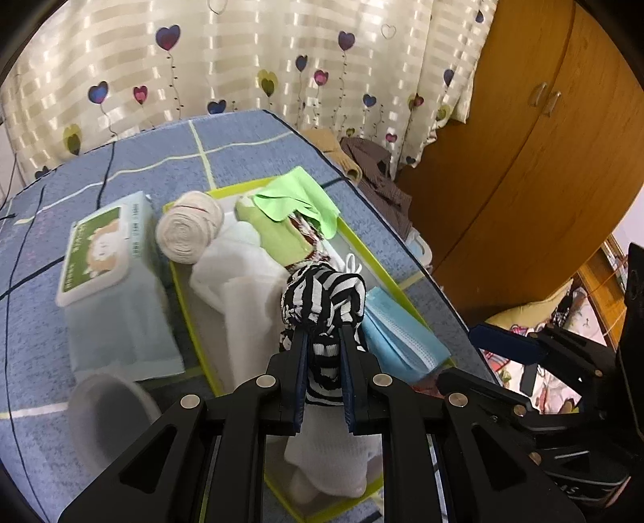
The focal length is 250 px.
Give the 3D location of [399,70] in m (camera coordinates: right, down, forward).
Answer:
(0.243, -0.603, 0.538)

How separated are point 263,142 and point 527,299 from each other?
37.76 inches

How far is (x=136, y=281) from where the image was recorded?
0.12 m

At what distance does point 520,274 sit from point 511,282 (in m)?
0.05

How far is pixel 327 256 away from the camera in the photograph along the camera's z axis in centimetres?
19.9

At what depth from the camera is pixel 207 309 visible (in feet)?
0.52

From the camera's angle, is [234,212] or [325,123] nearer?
[234,212]

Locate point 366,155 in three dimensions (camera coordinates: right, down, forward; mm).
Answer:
(161, -391, 769)

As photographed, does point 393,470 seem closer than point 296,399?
Yes

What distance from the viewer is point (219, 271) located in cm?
15.2

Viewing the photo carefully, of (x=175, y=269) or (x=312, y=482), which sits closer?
(x=312, y=482)

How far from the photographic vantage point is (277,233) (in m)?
0.20

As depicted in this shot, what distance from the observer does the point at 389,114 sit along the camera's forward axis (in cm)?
69.1

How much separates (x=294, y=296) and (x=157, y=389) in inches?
5.10

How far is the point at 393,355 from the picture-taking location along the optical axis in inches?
6.54

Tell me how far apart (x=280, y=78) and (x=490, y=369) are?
67.3 centimetres

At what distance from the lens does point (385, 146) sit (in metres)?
0.80

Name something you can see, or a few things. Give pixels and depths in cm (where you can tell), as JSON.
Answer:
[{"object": "white cloth", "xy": [242, 282], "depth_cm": 14.2}, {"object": "rolled cream cloth", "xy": [189, 229], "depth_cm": 16.1}, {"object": "lime-rimmed tray", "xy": [186, 306], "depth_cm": 15.2}, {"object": "white bowl", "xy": [108, 406]}, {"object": "green cloth", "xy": [298, 201], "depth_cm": 21.6}, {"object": "wooden wardrobe", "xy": [543, 161]}]
